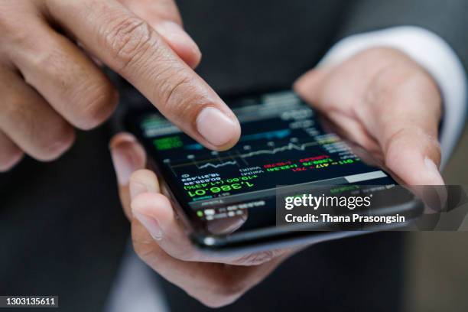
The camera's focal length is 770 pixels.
Seen from the camera, the smartphone @ <260, 173> lies at a depth of 26 cm.
The distance from the camera to point <256, 5> is 36 cm.
In camera coordinates, point <388, 0> has a depth of 36 cm.
Point <228, 3> and the smartphone @ <260, 173> sit about 12 cm from each other.
